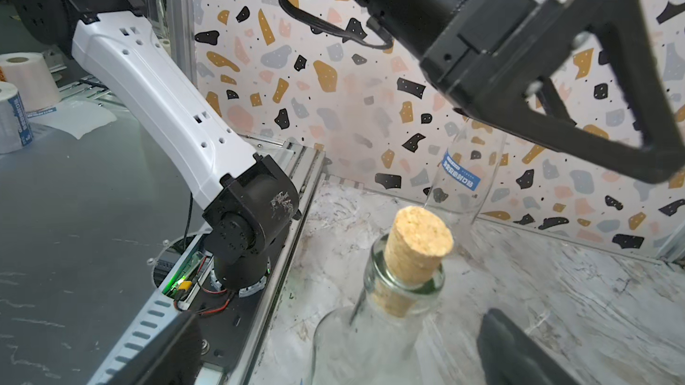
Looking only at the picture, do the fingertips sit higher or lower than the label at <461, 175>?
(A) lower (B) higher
A
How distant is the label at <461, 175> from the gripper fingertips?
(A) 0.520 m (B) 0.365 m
B
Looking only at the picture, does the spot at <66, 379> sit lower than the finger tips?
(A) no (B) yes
B
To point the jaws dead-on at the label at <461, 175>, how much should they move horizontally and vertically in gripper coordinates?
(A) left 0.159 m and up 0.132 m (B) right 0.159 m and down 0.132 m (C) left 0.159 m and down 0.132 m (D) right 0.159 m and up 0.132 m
B
